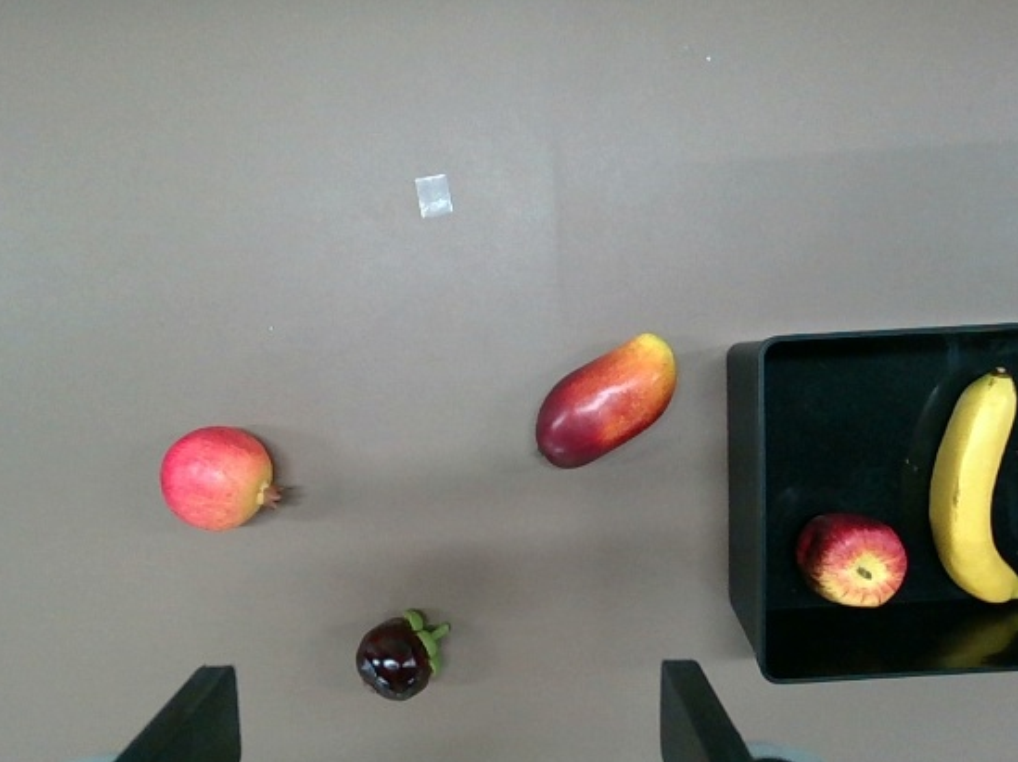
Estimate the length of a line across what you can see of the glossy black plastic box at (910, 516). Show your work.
True size ~ 25.2 cm
Opposite edges: (901, 331), (918, 674)
Size in the image = sqrt((918 - 901)**2 + (674 - 331)**2) = 343 px
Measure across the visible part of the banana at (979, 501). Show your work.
True size ~ 16.7 cm
Opposite edges: (963, 392), (995, 601)
Size in the image = sqrt((995 - 963)**2 + (601 - 392)**2) = 211 px
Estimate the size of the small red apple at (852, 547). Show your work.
True size ~ 6.7 cm
Opposite edges: (839, 603), (861, 515)
Size in the image = sqrt((861 - 839)**2 + (603 - 515)**2) = 91 px
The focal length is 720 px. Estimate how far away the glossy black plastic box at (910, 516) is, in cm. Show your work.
Depth = focal length * true size / size in the image = 720 * 25.2 / 343 = 52.9 cm
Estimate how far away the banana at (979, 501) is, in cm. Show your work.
Depth = focal length * true size / size in the image = 720 * 16.7 / 211 = 57.0 cm
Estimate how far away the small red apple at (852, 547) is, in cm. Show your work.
Depth = focal length * true size / size in the image = 720 * 6.7 / 91 = 53.0 cm
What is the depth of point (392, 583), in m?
0.58
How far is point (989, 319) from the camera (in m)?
0.55
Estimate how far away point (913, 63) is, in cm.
52.6
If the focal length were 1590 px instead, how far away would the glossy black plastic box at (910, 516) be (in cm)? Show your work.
Depth = focal length * true size / size in the image = 1590 * 25.2 / 343 = 116.8 cm
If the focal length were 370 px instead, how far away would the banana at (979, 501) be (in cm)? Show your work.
Depth = focal length * true size / size in the image = 370 * 16.7 / 211 = 29.3 cm
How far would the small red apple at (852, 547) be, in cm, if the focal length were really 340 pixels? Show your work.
Depth = focal length * true size / size in the image = 340 * 6.7 / 91 = 25.0 cm
